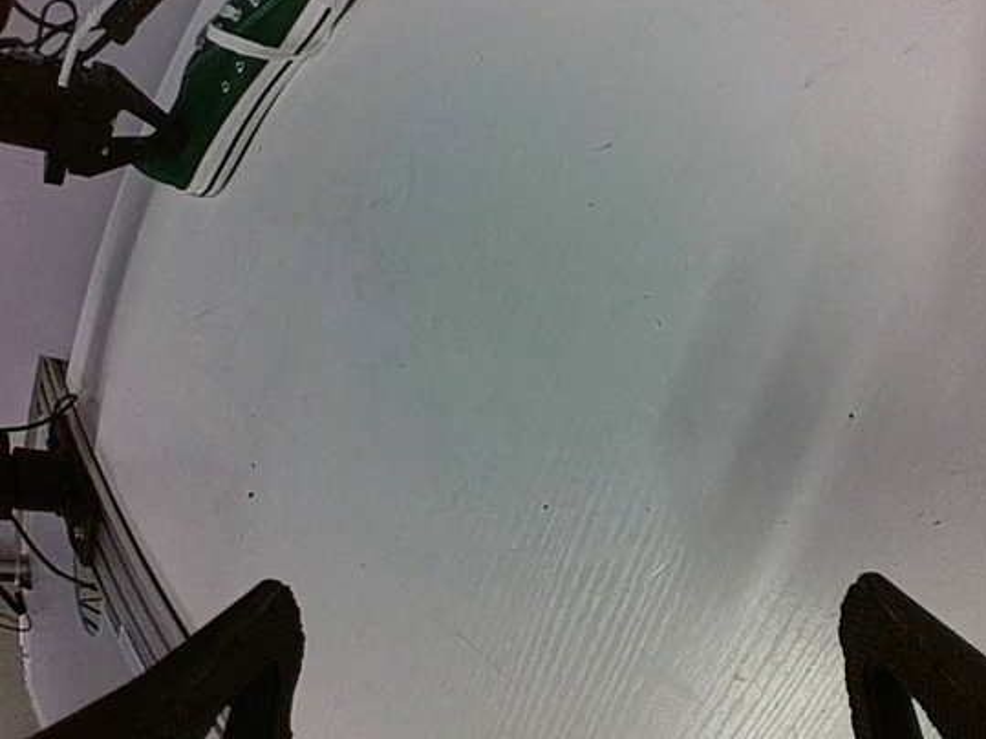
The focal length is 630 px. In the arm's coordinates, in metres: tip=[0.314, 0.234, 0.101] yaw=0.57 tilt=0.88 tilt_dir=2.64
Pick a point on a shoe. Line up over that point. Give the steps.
Shoe: at (282, 15)
Where the gripper would land: (748, 546)
Error right in the picture ≈ -0.259 m
Error up in the picture ≈ 0.305 m
Picture right, in the arm's axes = (cos(yaw), sin(yaw)) = (cos(0.57), sin(0.57)) = (0.842, 0.540)
Picture up, in the arm's axes = (-sin(yaw), cos(yaw)) = (-0.540, 0.842)
Move = error right · picture right + error up · picture up = -0.259 · (0.842, 0.540) + 0.305 · (-0.540, 0.842) = (-0.383, 0.117) m
Goal = tip + move = (0.314, 0.234) + (-0.383, 0.117) = (-0.069, 0.351) m
Distance to move = √((-0.383)² + 0.117²) = 0.400 m
Already lined up (within 0.02 m)? 0.400 ≥ 0.02, so no
